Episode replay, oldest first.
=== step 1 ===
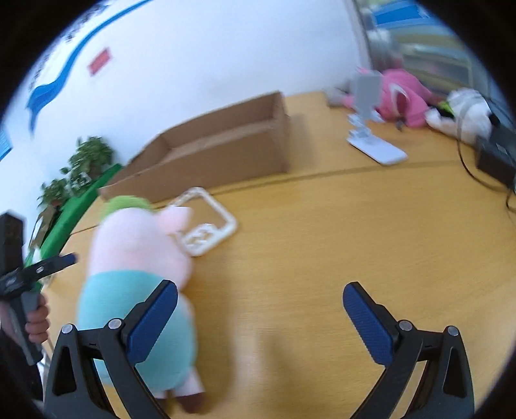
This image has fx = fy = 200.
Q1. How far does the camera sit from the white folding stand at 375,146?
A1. ~0.278 m

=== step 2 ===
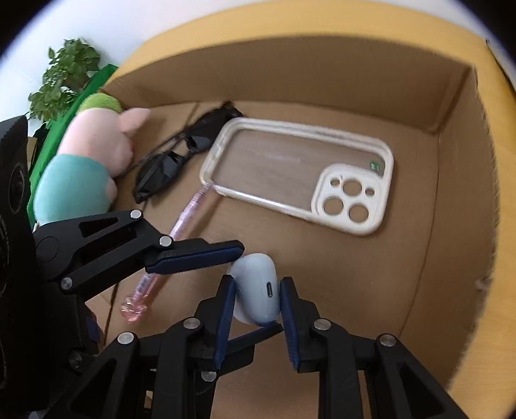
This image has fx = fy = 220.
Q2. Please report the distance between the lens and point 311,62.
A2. ~0.137 m

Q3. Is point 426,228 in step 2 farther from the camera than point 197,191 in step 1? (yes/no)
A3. no

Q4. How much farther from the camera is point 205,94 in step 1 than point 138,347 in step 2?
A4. 0.751 m

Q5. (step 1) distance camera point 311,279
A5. ~0.171 m

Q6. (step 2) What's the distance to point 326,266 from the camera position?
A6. ~0.139 m

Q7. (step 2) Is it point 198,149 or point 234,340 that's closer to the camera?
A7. point 234,340

